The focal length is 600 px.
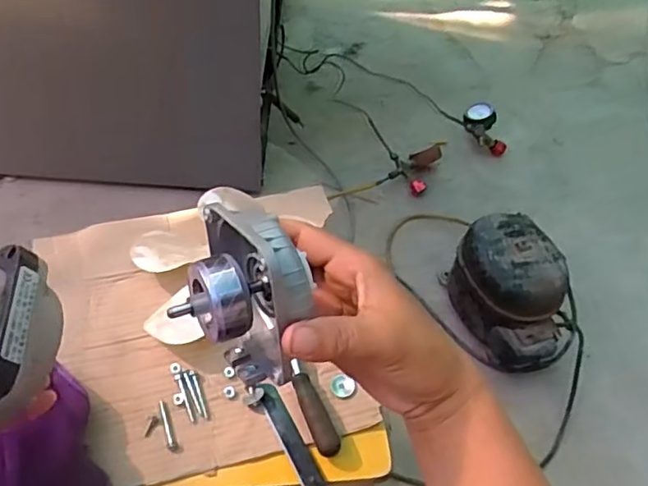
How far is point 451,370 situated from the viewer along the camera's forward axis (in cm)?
33.0

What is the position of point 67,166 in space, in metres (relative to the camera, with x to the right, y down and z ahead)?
(-0.521, -0.156, 1.178)

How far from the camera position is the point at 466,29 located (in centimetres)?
148.7

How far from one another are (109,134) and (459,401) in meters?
0.996

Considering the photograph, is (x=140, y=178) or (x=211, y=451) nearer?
(x=211, y=451)

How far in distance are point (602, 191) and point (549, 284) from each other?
0.417 meters

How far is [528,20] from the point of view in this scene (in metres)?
1.536

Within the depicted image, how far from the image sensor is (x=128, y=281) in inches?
22.02

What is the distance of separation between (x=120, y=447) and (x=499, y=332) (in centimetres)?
65.7

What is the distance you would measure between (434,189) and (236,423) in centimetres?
83.1

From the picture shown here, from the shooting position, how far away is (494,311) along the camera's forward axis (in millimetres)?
953

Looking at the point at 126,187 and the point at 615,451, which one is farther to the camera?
the point at 126,187

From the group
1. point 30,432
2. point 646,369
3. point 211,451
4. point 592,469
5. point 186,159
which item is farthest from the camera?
point 186,159

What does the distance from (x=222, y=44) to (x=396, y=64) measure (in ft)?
1.776

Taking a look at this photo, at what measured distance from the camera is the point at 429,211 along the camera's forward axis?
46.65 inches

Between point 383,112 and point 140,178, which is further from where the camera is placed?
point 383,112

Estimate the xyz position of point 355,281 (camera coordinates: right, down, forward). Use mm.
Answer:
(17, 22, 338)

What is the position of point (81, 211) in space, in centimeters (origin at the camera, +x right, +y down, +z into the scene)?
(-47.4, -6.2, 113.6)

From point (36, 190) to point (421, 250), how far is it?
0.773m

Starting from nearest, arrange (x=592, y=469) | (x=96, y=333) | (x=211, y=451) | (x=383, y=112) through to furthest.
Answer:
(x=211, y=451)
(x=96, y=333)
(x=592, y=469)
(x=383, y=112)

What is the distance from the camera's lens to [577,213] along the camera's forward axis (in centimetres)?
123.4

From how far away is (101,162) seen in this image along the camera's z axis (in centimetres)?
117.7

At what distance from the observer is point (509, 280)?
908 mm
